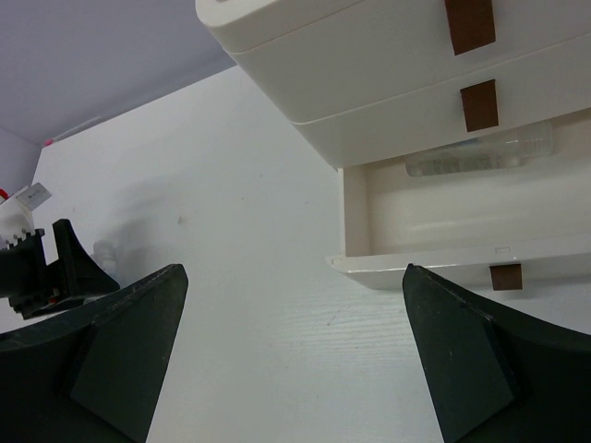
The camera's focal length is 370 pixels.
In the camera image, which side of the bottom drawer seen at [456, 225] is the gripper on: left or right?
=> left
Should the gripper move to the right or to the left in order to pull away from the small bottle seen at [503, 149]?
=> left
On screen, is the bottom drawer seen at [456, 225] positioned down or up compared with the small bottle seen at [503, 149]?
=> down
